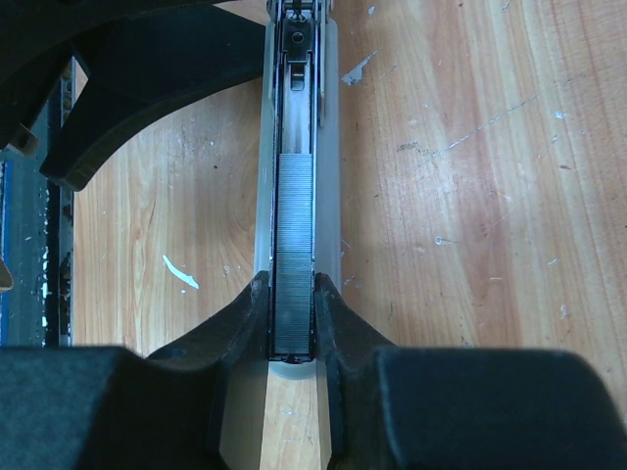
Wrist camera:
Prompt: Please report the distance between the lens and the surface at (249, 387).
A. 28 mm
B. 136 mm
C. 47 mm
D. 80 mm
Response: D. 80 mm

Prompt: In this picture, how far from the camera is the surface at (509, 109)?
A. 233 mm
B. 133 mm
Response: B. 133 mm

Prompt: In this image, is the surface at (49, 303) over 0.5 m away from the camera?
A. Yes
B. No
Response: B. No

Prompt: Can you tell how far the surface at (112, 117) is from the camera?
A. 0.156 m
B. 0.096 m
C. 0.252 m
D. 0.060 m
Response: A. 0.156 m

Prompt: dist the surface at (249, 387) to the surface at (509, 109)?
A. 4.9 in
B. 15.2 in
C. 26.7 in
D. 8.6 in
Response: A. 4.9 in

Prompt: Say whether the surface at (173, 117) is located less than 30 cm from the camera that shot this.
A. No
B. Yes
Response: B. Yes

